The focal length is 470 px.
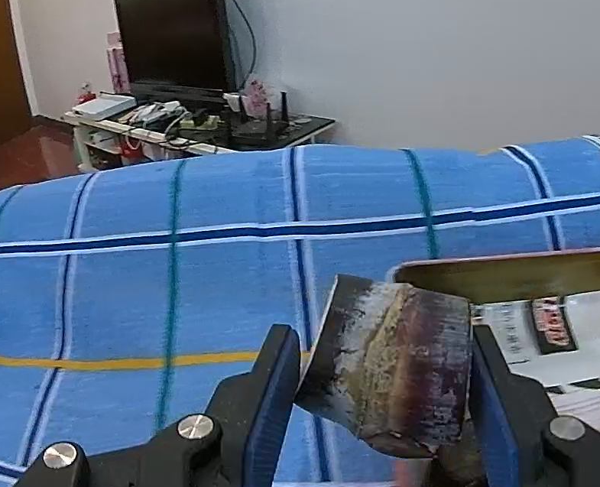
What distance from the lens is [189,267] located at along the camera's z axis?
27.7 cm

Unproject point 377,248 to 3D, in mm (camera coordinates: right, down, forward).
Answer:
(44, 3, 268)

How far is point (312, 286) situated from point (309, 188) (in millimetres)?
61

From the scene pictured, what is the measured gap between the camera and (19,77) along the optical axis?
360.7 centimetres

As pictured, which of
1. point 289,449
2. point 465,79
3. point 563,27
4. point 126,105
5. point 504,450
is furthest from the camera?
point 126,105

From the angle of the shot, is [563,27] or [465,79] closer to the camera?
[563,27]

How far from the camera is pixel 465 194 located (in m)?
0.269

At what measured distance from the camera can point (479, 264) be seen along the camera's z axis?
21.9 centimetres

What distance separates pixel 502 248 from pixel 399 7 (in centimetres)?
119.0

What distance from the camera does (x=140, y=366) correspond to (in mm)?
244

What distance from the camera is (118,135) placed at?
2020 millimetres

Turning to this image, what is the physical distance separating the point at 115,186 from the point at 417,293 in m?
0.263

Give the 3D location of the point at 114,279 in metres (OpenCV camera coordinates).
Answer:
(-0.117, 0.023, 0.278)

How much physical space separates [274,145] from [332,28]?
1.415 ft

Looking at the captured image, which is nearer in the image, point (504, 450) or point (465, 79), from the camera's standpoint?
point (504, 450)

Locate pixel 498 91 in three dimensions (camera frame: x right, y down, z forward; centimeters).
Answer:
(53.0, -41.3, 114.4)

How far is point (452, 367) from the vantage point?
9.3 cm

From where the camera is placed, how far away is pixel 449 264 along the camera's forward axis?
22.0 cm

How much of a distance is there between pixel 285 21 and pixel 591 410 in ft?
5.221

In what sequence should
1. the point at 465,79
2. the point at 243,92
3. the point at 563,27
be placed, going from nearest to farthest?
1. the point at 563,27
2. the point at 465,79
3. the point at 243,92

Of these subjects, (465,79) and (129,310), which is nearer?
(129,310)

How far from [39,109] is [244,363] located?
4.450 m

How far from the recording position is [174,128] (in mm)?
1644
